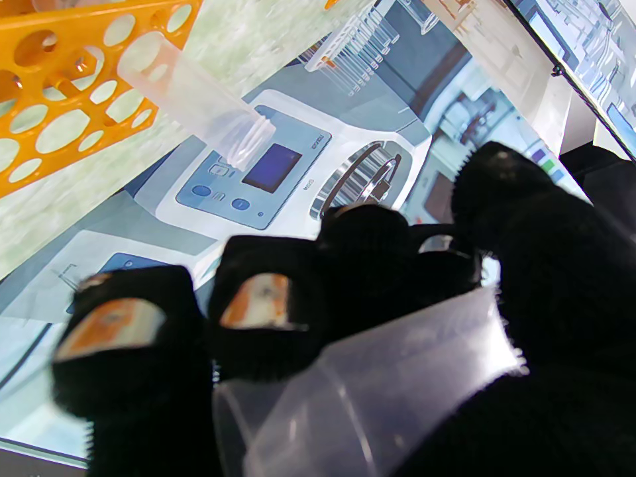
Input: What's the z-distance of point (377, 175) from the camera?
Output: 0.880 m from the camera.
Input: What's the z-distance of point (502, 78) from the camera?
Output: 2.253 m from the camera.
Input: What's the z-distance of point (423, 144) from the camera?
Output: 1.036 m from the camera.
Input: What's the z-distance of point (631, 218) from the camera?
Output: 3.076 m from the camera.
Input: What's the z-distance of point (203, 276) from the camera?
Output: 0.605 m from the camera.
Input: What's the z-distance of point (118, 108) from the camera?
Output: 0.202 m from the camera.
